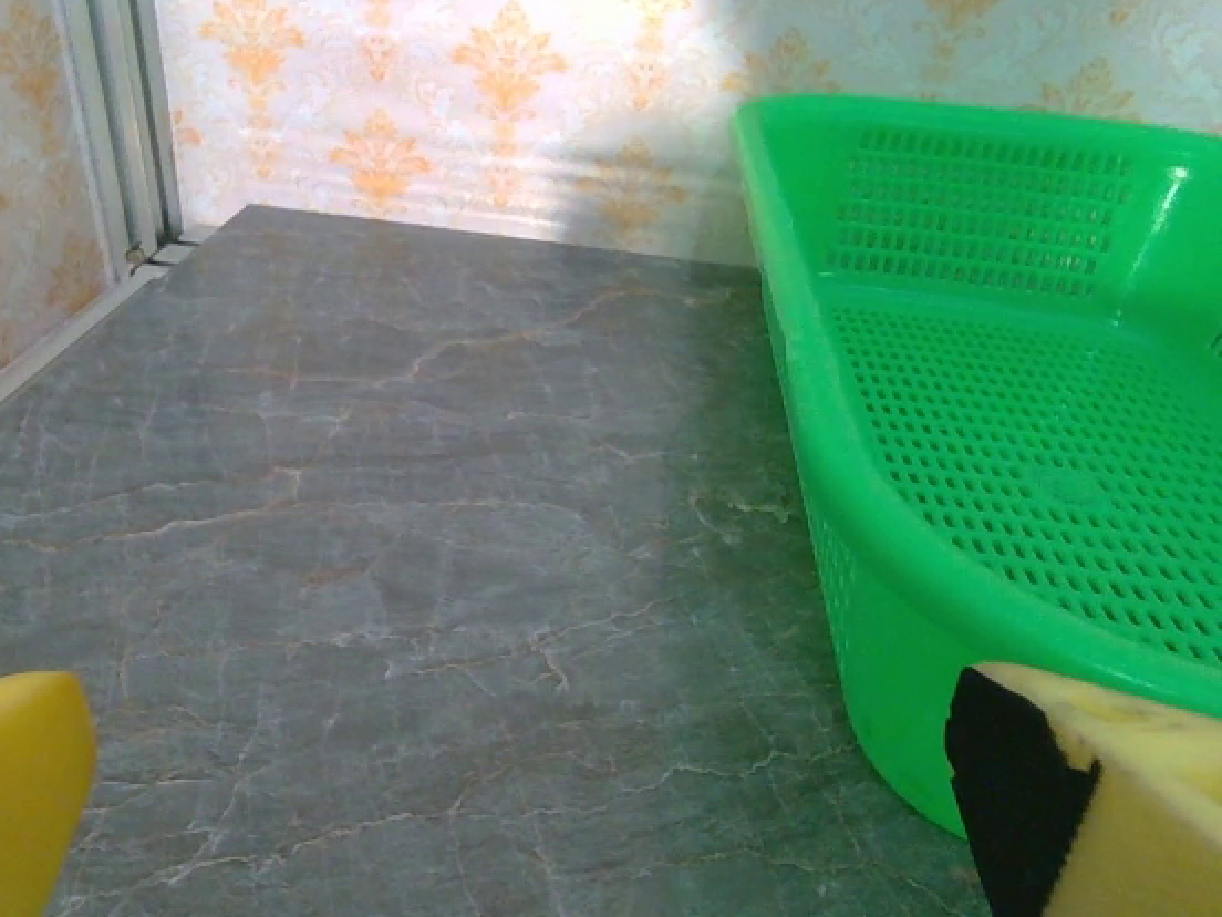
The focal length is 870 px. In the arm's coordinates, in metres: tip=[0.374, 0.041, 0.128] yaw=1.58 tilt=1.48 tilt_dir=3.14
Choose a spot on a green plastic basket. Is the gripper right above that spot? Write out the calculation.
Green plastic basket: at (992, 280)
Where the gripper would land: below the picture
Offset right in the picture ≈ 0.254 m
Offset up in the picture ≈ 0.350 m
Picture right, in the arm's axes = (cos(yaw), sin(yaw)) = (cos(1.58), sin(1.58)) = (-0.009, 1.000)
Picture up, in the arm's axes = (-sin(yaw), cos(yaw)) = (-1.000, -0.009)
Move = offset right * picture right + offset up * picture up = 0.254 * (-0.009, 1.000) + 0.350 * (-1.000, -0.009) = (-0.352, 0.251) m
New position = tip + move = (0.374, 0.041) + (-0.352, 0.251) = (0.022, 0.292) m
Distance to move = sqrt((-0.352)^2 + 0.251^2) = 0.432 m
Lined up (within 0.02 m)? 0.432 >= 0.02, so no
